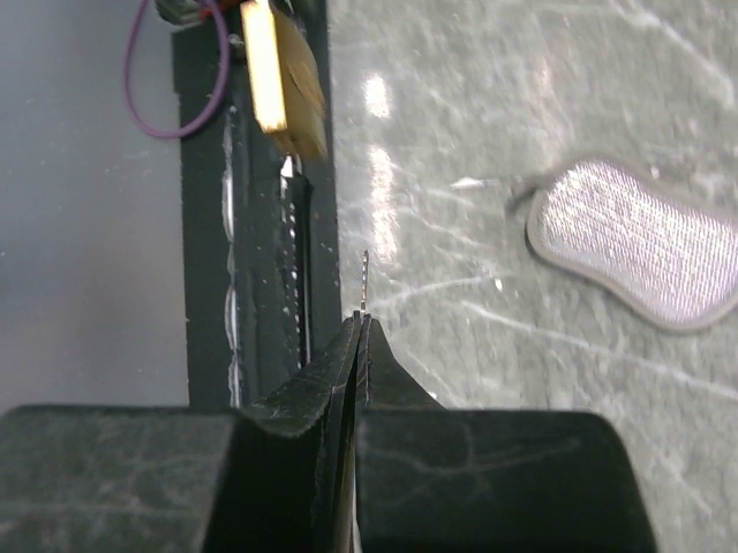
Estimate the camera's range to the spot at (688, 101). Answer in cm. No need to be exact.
34 cm.

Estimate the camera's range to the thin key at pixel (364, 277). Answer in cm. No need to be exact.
39 cm.

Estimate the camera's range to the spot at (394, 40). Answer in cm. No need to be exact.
40 cm.

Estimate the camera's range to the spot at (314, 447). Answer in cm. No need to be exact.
5 cm.

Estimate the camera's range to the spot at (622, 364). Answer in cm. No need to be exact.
33 cm.

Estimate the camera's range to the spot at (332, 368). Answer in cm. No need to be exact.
10 cm.

